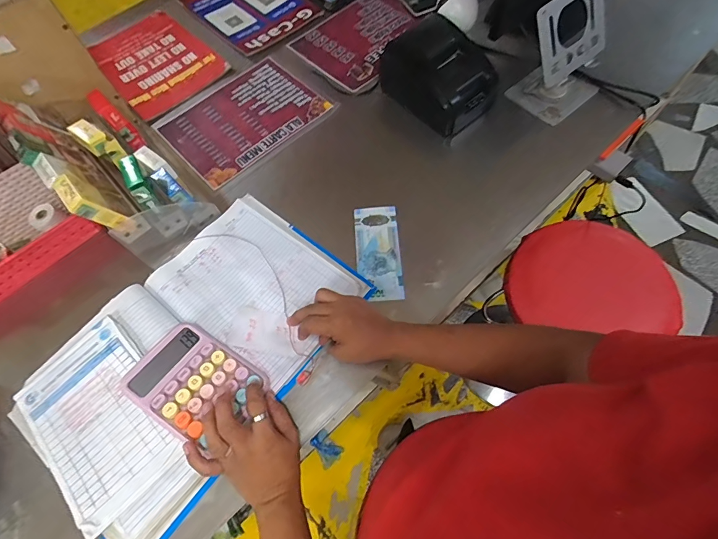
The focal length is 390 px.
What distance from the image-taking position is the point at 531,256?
2.948ft

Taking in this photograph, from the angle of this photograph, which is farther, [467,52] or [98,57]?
[98,57]

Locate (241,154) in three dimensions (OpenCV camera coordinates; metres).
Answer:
(-0.213, -0.208, 0.705)

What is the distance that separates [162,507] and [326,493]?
94.7 cm

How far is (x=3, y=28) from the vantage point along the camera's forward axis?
21.97 inches

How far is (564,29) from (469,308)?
3.277 ft

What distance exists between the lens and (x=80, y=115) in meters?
0.673

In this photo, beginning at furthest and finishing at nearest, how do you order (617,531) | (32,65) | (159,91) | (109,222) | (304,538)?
(159,91) > (32,65) > (109,222) > (304,538) > (617,531)

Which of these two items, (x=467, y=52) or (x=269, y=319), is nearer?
(x=269, y=319)

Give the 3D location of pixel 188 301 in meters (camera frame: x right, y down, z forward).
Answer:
(-0.246, 0.046, 0.561)

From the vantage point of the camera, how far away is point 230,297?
56.6cm

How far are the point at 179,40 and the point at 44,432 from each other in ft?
2.669

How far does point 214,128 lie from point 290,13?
369 millimetres

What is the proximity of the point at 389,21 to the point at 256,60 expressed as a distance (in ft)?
1.022

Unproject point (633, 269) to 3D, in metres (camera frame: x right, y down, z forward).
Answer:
(0.603, 0.001, 0.858)

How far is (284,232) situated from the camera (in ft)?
1.998

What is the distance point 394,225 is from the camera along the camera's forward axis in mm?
610

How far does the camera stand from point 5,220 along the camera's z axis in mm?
592

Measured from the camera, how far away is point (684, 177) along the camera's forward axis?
1.502 m

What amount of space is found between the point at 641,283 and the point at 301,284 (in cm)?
75.4

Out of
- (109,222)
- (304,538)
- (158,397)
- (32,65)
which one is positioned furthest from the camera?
(32,65)

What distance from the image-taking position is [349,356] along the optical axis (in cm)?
49.2
